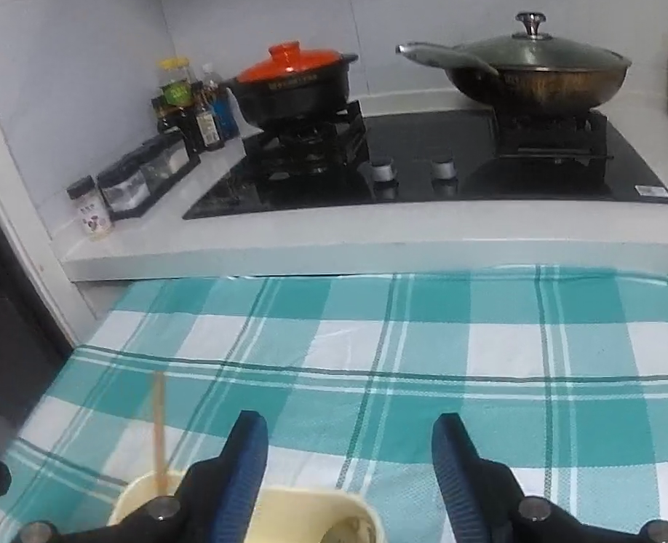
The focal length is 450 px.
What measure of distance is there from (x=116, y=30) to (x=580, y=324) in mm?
1037

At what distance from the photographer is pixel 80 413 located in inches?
18.40

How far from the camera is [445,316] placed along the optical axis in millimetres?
476

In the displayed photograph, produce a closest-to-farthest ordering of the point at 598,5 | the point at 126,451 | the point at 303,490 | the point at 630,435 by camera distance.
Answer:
the point at 303,490 < the point at 630,435 < the point at 126,451 < the point at 598,5

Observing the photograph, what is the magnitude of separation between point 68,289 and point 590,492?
848 millimetres

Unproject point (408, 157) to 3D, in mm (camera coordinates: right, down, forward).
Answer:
(121, -189, 716)

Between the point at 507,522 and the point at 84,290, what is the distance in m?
0.861

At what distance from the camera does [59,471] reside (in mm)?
397

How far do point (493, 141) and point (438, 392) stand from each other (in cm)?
50.0

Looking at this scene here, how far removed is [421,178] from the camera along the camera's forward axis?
640 millimetres

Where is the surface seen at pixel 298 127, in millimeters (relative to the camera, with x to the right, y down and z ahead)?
(-63, -255, 763)

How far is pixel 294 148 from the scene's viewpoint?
30.32 inches

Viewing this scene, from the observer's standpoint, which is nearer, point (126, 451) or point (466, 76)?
point (126, 451)

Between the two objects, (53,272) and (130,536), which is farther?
(53,272)

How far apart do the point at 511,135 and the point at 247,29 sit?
2.252 feet

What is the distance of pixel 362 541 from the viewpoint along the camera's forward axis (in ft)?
0.652

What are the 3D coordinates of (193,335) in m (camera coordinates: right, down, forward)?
(-0.178, 0.080, 0.546)

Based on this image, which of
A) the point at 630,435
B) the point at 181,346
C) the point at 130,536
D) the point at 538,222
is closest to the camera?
the point at 130,536

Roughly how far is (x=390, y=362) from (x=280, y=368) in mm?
118

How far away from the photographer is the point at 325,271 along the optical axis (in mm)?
576

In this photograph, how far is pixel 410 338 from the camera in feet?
1.521

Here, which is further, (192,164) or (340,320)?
(192,164)

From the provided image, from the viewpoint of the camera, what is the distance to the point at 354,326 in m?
0.496
